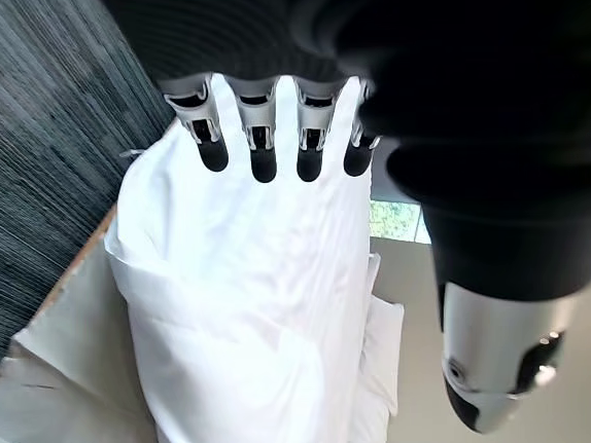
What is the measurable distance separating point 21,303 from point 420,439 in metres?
1.442

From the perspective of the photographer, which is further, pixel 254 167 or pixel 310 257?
pixel 310 257

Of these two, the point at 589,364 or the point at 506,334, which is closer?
the point at 506,334

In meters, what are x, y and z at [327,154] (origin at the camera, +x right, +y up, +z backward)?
(0.056, 0.114, -0.560)

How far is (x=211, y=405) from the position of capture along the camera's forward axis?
31.8cm

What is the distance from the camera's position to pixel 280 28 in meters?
0.069

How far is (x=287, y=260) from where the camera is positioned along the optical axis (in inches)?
17.11

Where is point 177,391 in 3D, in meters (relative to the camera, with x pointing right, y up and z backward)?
(-0.119, -0.172, -0.319)

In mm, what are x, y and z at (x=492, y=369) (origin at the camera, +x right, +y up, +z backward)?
(50, -37, -77)

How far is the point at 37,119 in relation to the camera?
677 mm

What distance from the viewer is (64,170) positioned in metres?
0.723

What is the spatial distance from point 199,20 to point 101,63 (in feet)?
2.927

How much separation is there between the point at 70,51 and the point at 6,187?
0.315 metres

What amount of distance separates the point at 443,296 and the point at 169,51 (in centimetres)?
8.8

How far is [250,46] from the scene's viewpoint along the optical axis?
7.6 centimetres

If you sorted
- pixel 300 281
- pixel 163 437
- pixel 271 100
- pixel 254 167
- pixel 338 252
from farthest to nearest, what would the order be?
pixel 338 252, pixel 300 281, pixel 163 437, pixel 254 167, pixel 271 100

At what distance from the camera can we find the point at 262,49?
0.077 m

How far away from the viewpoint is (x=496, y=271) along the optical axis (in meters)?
0.062

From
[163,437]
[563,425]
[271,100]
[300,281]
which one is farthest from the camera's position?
[563,425]

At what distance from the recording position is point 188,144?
48.8 centimetres

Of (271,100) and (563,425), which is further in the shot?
(563,425)

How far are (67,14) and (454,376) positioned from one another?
3.074 feet

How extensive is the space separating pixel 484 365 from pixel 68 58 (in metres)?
0.912
